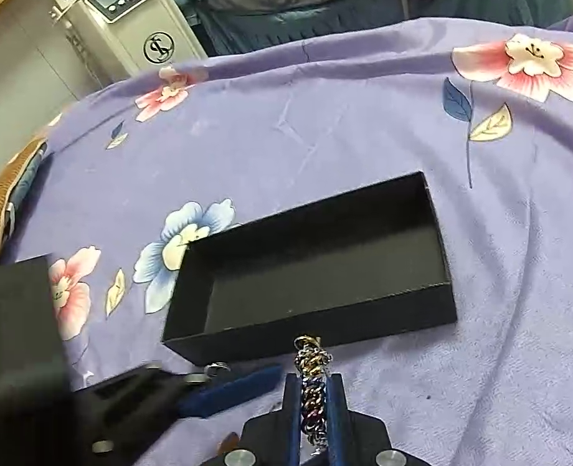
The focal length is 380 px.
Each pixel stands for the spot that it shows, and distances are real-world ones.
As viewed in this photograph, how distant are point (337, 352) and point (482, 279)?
103 mm

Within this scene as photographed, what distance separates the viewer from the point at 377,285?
0.25 metres

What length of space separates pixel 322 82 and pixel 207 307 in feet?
1.06

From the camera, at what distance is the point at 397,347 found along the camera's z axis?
8.41 inches

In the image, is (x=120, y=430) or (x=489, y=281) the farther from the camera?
(x=489, y=281)

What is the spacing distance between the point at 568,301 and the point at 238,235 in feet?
0.78

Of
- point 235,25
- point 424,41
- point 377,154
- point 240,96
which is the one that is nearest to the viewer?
point 377,154

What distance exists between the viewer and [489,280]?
0.21 m

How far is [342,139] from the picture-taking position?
0.38m

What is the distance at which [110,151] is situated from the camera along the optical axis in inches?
25.11

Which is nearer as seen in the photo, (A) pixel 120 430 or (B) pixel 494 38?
(A) pixel 120 430

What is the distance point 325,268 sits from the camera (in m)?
0.28

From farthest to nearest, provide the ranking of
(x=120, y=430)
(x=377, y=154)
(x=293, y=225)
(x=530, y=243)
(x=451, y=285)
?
1. (x=377, y=154)
2. (x=293, y=225)
3. (x=530, y=243)
4. (x=451, y=285)
5. (x=120, y=430)

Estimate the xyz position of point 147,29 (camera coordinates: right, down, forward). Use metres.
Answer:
(-0.560, -0.836, 1.322)

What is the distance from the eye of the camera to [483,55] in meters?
0.33

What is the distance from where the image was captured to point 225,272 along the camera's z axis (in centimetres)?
32.5

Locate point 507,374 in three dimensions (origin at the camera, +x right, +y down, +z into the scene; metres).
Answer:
(0.115, 0.071, 0.165)

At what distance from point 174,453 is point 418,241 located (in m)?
0.23

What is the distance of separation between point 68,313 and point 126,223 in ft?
0.45

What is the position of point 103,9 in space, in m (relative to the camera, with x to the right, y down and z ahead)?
(-0.710, -0.892, 1.180)

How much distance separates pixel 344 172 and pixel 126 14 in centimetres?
138.8

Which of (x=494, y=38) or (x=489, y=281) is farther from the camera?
(x=494, y=38)

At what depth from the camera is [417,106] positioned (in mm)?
356
